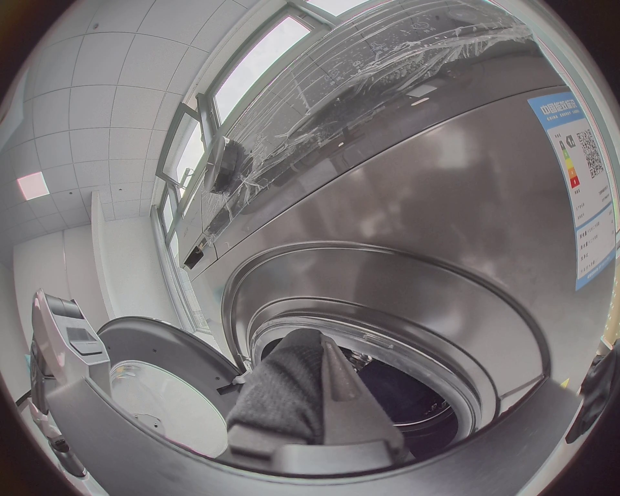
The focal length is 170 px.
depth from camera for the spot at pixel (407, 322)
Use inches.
about 3.9 inches

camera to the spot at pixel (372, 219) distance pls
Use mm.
about 82 millimetres

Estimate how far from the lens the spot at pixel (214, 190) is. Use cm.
about 13.9 centimetres

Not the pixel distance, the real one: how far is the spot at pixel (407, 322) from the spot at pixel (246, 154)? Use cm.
about 17.2 centimetres

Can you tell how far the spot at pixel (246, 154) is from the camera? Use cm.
about 11.8 centimetres

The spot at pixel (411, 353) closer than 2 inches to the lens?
no

